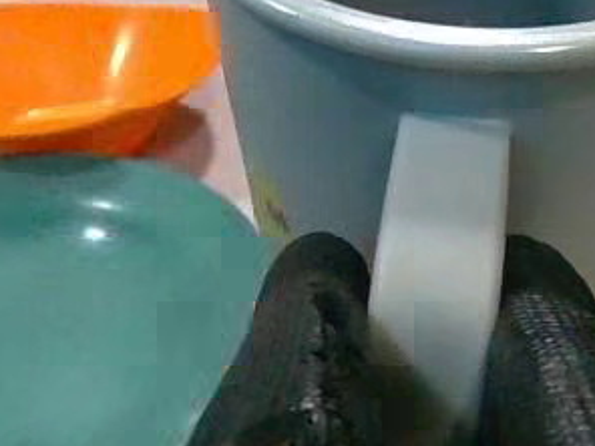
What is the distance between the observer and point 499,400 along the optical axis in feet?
0.218

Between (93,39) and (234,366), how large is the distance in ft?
1.467

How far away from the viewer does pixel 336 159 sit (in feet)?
0.335

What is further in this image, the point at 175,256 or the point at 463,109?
the point at 175,256

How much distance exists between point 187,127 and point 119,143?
5.1 centimetres

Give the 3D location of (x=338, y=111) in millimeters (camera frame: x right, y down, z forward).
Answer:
(5, -13, 94)

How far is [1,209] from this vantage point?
0.365 meters

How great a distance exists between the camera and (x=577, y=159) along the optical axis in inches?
3.56

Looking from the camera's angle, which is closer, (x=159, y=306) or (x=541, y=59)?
(x=541, y=59)

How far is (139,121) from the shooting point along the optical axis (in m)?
0.409

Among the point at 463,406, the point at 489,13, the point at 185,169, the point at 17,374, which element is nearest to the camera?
the point at 463,406

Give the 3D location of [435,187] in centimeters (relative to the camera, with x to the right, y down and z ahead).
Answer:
(1.4, -0.3, 7.9)

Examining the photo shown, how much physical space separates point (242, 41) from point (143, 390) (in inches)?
8.28

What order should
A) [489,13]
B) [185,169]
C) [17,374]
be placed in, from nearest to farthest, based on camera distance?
[489,13]
[17,374]
[185,169]

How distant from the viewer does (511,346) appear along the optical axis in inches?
2.72

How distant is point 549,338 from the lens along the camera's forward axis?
0.222 ft

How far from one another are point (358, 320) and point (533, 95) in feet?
0.098

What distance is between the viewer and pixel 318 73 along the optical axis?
0.090m

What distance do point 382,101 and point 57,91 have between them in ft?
1.402

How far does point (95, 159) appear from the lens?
1.242ft

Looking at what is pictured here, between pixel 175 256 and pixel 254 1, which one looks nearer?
pixel 254 1

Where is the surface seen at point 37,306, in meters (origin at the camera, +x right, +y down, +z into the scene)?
(-0.103, 0.033, 0.331)
